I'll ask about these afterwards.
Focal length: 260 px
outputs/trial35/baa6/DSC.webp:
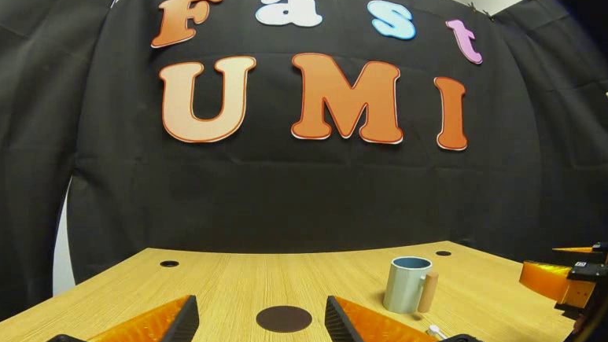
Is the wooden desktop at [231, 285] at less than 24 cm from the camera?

nope

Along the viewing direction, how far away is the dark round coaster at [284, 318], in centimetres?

37.5

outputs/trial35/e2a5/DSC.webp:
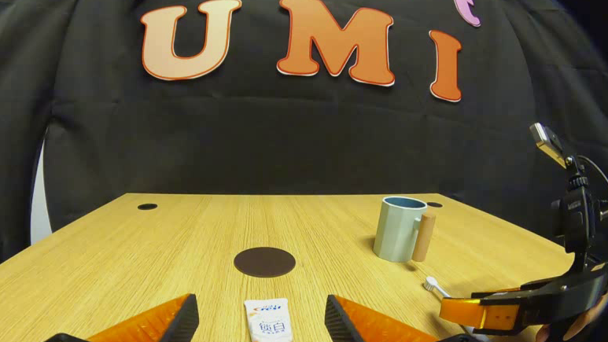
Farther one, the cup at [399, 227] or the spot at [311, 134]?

spot at [311, 134]

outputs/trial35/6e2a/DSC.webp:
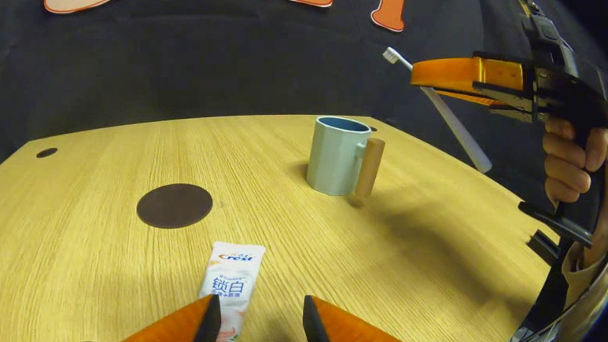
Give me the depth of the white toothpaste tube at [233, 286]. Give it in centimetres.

18.9

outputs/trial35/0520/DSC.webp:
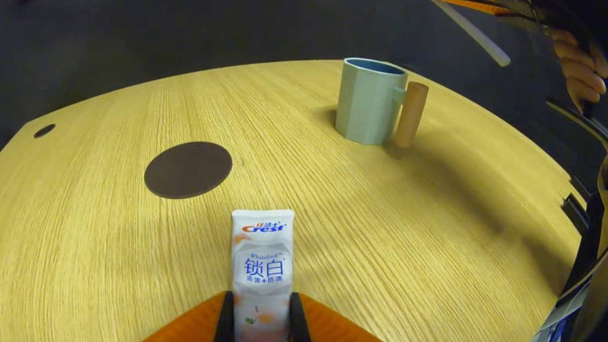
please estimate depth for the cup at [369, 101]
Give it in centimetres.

28.7

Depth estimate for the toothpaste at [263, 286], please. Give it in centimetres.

12.0

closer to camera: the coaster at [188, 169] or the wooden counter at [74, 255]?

wooden counter

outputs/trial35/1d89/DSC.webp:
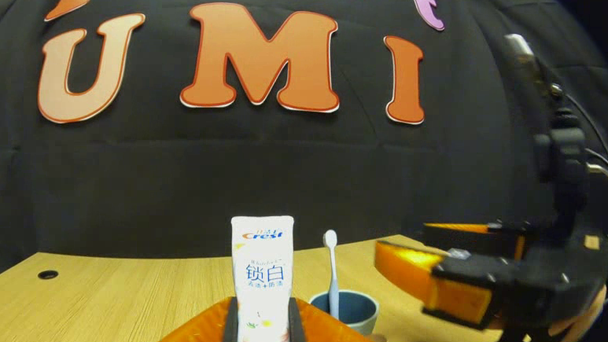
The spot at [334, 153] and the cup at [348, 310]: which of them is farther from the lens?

spot at [334, 153]

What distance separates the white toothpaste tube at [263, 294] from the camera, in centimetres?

11.8

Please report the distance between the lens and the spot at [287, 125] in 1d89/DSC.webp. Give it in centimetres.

59.9

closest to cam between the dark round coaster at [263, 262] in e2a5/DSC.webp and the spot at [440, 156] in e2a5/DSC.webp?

dark round coaster at [263, 262] in e2a5/DSC.webp

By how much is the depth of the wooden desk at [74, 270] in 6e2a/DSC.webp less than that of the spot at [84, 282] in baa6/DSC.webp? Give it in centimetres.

19.9

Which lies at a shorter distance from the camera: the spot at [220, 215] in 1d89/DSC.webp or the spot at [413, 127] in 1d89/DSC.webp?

spot at [220, 215] in 1d89/DSC.webp

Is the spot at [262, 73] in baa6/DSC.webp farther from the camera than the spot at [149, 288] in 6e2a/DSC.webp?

yep

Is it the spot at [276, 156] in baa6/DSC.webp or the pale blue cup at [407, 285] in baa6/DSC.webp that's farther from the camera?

spot at [276, 156] in baa6/DSC.webp

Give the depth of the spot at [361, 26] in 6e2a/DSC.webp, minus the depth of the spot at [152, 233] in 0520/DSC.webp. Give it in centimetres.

50.9

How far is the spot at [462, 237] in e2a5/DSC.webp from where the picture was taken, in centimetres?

49.5

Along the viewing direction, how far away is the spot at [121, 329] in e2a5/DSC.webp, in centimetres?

7.1

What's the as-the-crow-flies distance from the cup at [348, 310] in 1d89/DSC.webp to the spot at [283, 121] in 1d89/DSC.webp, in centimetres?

47.8

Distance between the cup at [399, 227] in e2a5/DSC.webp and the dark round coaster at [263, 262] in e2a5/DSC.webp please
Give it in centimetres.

23.5

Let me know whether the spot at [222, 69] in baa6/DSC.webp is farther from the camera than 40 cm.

yep

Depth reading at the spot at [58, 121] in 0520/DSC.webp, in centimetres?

34.2

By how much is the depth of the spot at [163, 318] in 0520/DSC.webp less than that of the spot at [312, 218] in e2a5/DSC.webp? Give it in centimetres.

48.2

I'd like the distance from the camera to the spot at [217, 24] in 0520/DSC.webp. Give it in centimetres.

47.5

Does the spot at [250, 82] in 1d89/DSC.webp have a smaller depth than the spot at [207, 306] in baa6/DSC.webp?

nope

